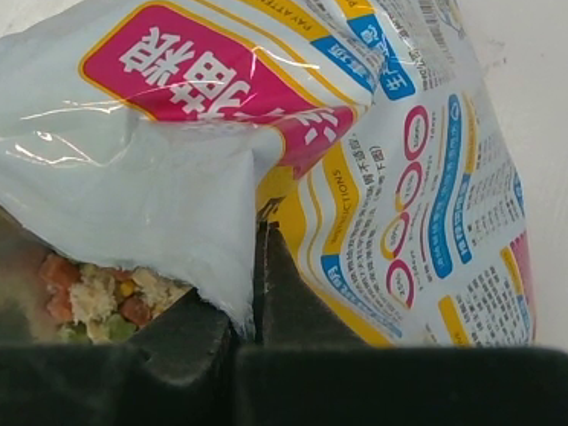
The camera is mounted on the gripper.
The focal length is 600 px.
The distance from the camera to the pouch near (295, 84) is 6 inches.
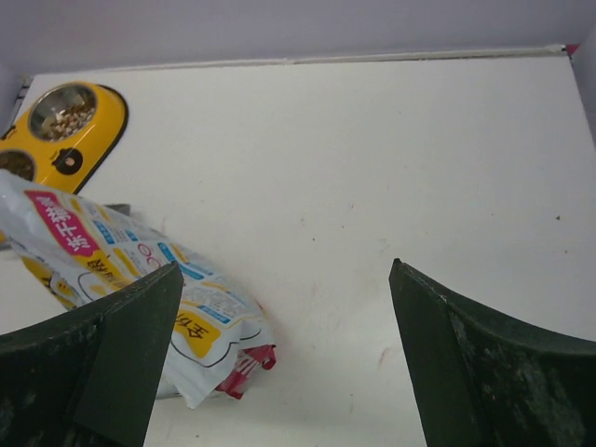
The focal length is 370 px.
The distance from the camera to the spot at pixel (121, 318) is 4 inches.
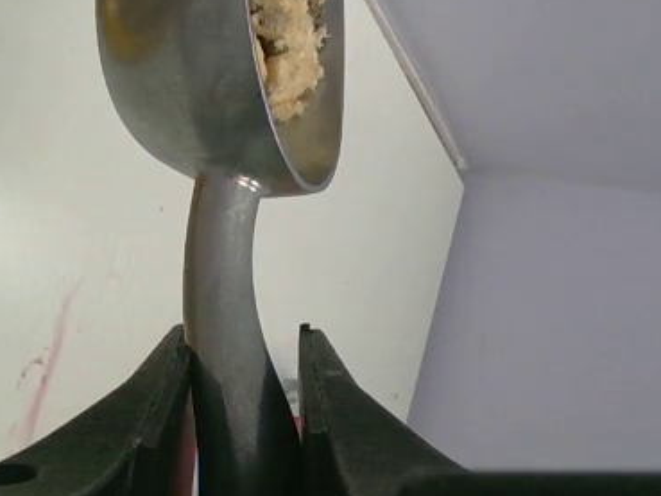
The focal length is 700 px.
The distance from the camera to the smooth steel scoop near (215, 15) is 5 inches.
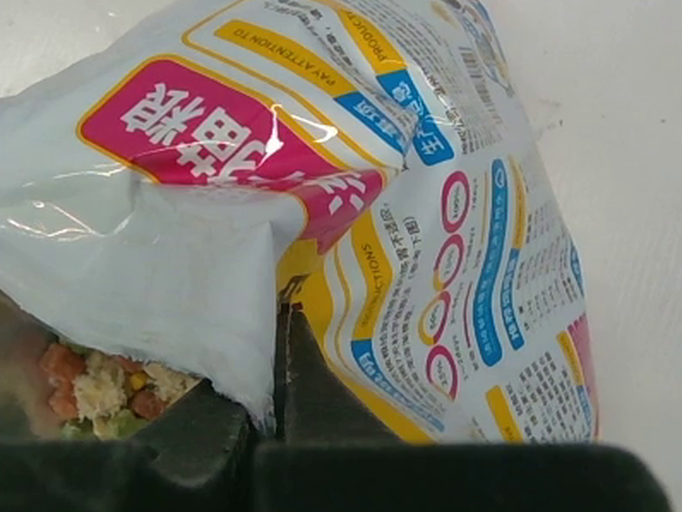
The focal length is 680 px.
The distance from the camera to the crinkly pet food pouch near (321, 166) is 6 inches.
